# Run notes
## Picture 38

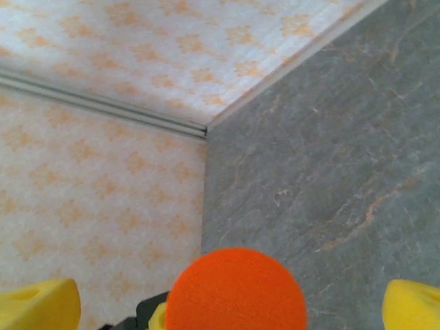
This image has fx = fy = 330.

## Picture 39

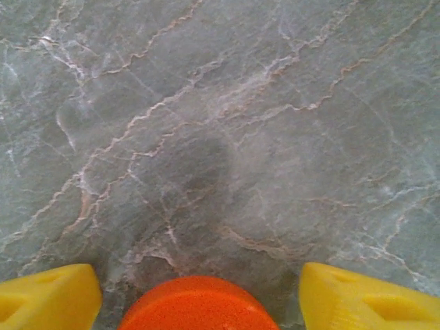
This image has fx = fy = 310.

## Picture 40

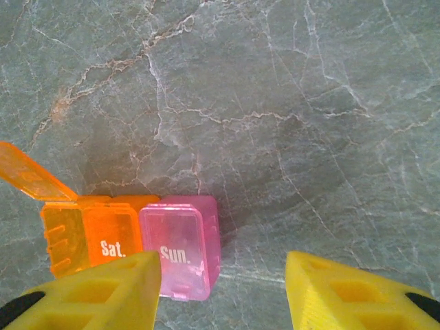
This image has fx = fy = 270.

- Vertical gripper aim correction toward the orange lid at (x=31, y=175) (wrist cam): up
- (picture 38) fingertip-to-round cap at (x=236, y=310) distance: 3 centimetres
